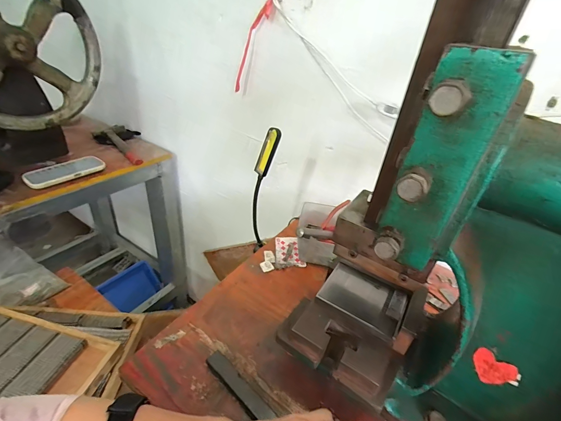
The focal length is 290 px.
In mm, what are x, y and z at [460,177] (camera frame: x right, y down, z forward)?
(114, -21, 184)

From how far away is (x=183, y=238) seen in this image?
1136 mm

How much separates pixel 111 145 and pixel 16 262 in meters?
0.400

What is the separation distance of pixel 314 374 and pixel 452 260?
0.824ft

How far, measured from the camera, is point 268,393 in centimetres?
36.9

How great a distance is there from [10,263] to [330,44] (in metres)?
0.893

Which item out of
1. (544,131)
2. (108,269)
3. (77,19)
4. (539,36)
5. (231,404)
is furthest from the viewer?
(108,269)

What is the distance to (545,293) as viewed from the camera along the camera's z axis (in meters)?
0.259

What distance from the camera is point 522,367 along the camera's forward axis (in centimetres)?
29.5

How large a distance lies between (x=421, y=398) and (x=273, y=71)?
2.153ft

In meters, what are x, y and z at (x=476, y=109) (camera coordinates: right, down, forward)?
(0.110, -0.056, 0.163)

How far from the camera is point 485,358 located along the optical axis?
31.0 centimetres

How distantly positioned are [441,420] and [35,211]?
86.8 cm

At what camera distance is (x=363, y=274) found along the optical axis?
0.400 metres

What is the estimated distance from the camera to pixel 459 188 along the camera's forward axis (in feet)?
0.615

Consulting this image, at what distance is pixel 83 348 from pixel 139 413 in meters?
0.363

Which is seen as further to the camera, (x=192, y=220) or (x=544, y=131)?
(x=192, y=220)

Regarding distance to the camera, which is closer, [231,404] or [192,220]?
[231,404]

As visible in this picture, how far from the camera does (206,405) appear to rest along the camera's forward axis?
35.4cm

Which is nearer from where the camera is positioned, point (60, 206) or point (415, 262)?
point (415, 262)

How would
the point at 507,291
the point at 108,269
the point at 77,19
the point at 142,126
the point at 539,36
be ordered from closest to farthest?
the point at 507,291 → the point at 539,36 → the point at 77,19 → the point at 142,126 → the point at 108,269

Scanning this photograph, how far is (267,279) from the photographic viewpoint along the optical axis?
533 millimetres

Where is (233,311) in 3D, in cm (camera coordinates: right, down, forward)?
(-7.3, 15.6, 45.8)
